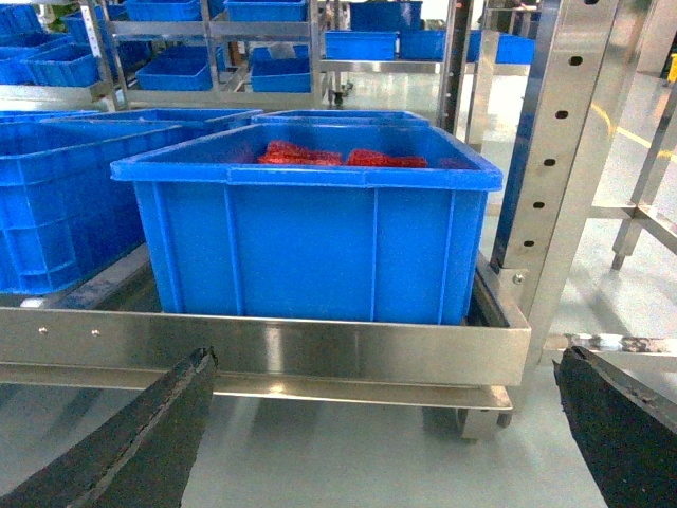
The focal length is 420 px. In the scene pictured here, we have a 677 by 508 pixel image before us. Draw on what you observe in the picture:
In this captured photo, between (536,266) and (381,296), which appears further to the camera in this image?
(536,266)

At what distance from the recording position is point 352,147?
32.23 inches

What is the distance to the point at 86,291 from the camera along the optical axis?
0.468 m

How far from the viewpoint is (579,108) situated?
42.5 centimetres

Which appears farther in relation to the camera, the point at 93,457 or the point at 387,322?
the point at 387,322

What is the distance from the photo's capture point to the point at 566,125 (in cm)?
43.4

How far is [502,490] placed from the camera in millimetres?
641

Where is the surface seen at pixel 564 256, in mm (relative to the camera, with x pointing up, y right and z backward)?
(9, 283, -544)

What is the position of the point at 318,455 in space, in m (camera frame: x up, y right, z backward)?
(-0.315, -0.042, -0.696)

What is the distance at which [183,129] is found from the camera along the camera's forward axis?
82.5cm

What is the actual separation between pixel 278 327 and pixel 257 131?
1.594 feet

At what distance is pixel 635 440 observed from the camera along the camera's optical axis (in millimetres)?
78

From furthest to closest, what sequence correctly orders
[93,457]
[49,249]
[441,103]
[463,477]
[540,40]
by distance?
[441,103] > [463,477] > [49,249] > [540,40] > [93,457]

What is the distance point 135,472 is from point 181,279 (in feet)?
1.273

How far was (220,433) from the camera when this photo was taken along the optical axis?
2.411ft

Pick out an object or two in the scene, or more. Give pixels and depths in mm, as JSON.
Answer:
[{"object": "perforated steel rack post", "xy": [561, 160], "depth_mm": 454}]

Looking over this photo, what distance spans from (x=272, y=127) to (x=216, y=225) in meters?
0.475

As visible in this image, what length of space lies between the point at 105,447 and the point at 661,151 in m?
1.323
